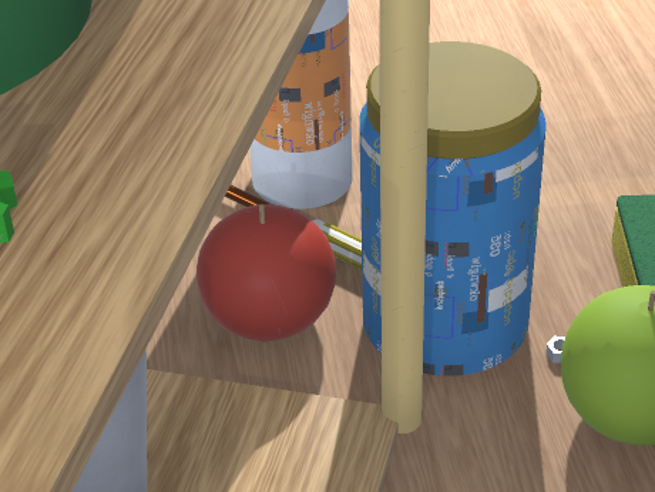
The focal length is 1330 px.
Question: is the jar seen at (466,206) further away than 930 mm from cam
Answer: No

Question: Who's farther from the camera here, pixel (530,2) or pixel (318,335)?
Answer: Pixel (530,2)

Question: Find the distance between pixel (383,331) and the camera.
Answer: Approximately 607 mm

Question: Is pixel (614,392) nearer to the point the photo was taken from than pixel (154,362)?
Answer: Yes

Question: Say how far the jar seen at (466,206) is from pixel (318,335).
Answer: Approximately 138 mm

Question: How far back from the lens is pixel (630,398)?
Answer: Approximately 589 mm

